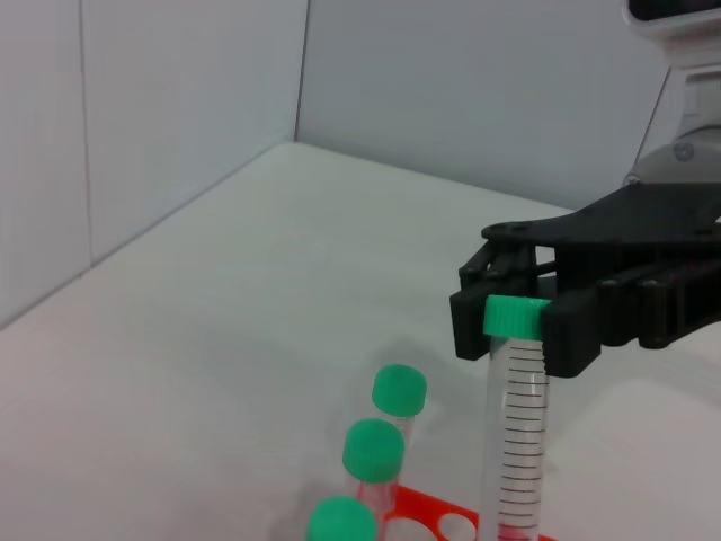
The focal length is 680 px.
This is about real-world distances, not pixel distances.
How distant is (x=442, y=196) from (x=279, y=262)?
24.5 cm

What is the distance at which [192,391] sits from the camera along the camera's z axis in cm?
41.7

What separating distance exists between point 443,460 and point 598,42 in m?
0.475

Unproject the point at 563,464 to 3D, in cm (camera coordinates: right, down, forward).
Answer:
(12.7, 11.5, 41.7)

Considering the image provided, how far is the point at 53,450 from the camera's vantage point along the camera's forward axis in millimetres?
363

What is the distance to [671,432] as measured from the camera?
0.460 m

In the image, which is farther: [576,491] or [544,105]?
[544,105]

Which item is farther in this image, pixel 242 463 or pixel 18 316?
pixel 18 316

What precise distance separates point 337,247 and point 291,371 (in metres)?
0.179

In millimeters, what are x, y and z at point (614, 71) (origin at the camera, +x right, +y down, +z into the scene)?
(259, -201, 687)

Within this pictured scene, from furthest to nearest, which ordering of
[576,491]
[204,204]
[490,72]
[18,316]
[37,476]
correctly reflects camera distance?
[490,72] > [204,204] > [18,316] > [576,491] > [37,476]

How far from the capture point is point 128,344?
44.5 cm

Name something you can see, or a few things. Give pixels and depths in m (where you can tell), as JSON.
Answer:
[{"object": "cap", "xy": [517, 317], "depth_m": 0.195}, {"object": "graduated tube", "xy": [518, 441]}]

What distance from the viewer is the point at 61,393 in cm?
39.9

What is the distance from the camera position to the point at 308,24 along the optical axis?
0.753m

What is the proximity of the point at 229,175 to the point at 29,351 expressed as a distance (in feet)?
1.017

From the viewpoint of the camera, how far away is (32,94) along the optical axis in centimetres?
39.7

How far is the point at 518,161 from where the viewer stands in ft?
2.480
